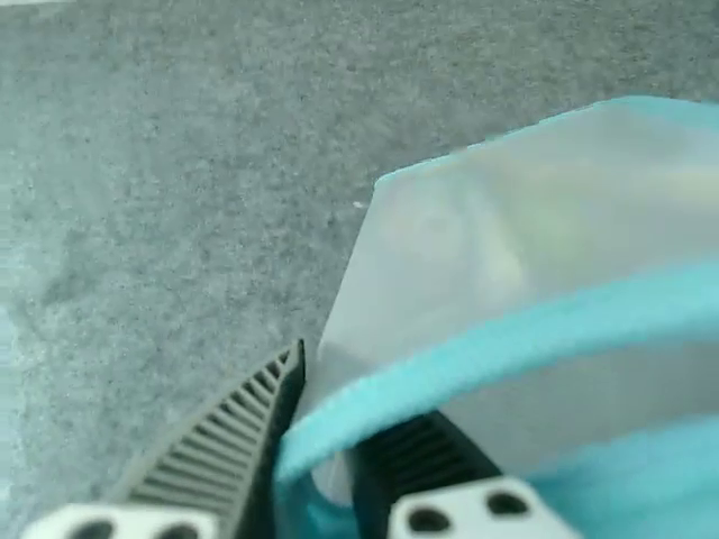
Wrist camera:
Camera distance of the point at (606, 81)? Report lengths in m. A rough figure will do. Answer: 0.28 m
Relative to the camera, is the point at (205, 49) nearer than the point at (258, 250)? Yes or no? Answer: no
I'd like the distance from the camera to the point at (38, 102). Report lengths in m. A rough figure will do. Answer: 0.31 m
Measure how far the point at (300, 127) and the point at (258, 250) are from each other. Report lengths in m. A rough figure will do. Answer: 0.08 m
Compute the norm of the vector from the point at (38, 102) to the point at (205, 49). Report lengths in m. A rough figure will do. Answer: 0.11 m
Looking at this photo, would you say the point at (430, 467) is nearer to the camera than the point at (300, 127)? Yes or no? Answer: yes
